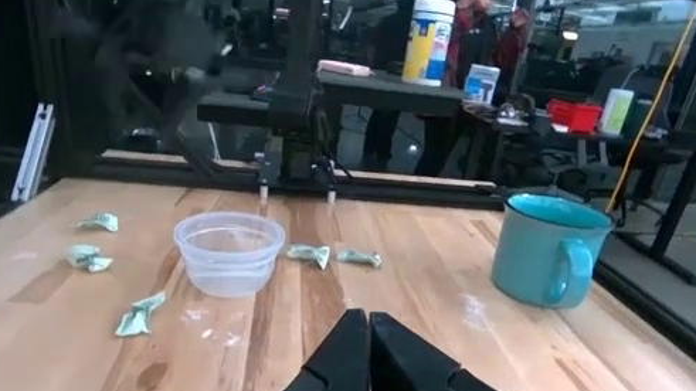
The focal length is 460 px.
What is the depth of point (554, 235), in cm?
44.9
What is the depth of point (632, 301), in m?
0.506
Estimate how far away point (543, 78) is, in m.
3.313
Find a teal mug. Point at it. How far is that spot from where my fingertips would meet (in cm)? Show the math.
Where the fingertips would meet: pixel (371, 328), depth ≈ 10.9 cm
Teal mug: pixel (556, 231), depth ≈ 44.8 cm
Forward = object depth - fingertip depth = 44.8 - 10.9 = 33.9 cm
Right of the fingertips ≈ 21.4 cm
Down from the fingertips ≈ -3.6 cm
Straight-line distance = √(forward² + right² + down²) = √(33.9² + 21.4² + (-3.6)²) = 40.3 cm
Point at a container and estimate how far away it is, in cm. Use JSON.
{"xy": [228, 241], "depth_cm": 50.6}
